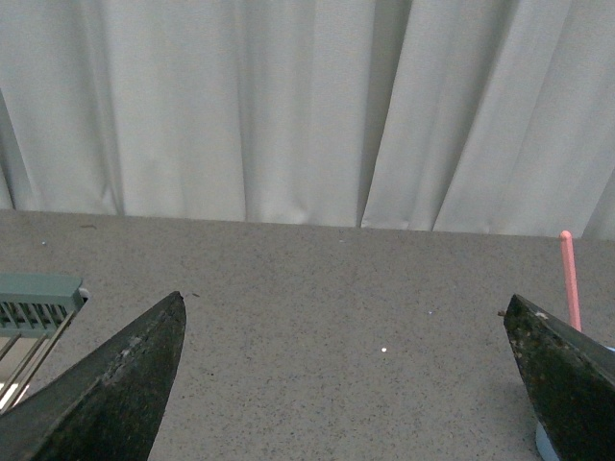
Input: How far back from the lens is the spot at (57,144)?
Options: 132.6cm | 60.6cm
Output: 60.6cm
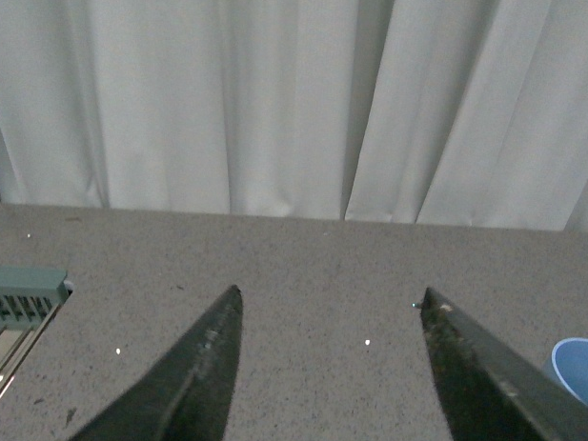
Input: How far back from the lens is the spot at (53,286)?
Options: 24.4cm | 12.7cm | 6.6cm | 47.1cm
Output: 47.1cm
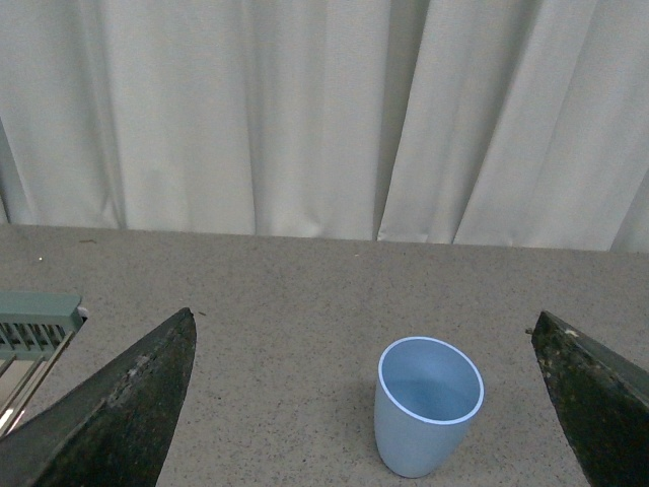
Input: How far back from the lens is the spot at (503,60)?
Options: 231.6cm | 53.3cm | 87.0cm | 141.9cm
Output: 53.3cm
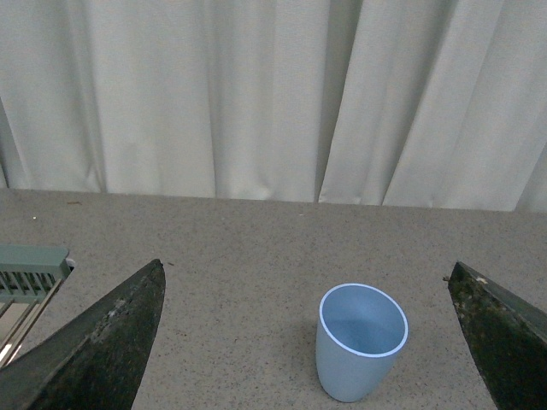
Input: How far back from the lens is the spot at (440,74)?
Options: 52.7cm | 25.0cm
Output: 52.7cm
